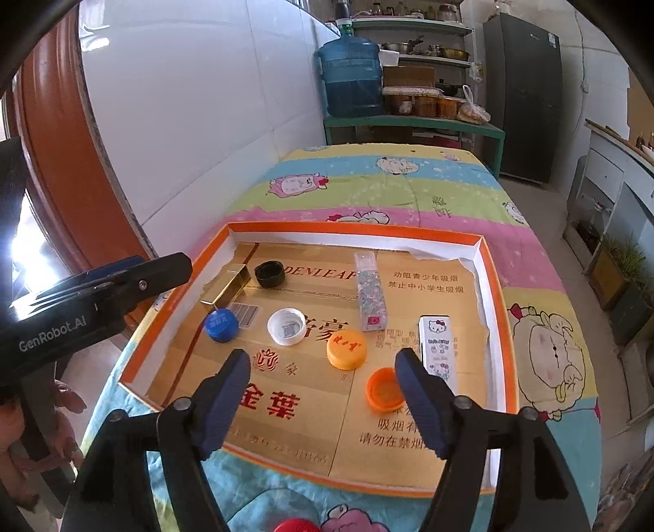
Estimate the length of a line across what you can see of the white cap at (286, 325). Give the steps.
Actual size ≈ 3.2 cm
Opposite edges: (285, 308), (288, 346)
Size in pixels = √((288 - 285)² + (346 - 308)²) = 38 px
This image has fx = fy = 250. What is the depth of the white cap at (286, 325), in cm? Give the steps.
Distance from the camera = focal length × actual size / size in pixels = 250 × 3.2 / 38 = 21.1 cm
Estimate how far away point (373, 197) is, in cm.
35.8
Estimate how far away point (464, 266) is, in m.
0.23
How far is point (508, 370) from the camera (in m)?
0.13
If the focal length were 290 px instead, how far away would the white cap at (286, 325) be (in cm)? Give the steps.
Distance from the camera = focal length × actual size / size in pixels = 290 × 3.2 / 38 = 24.4 cm
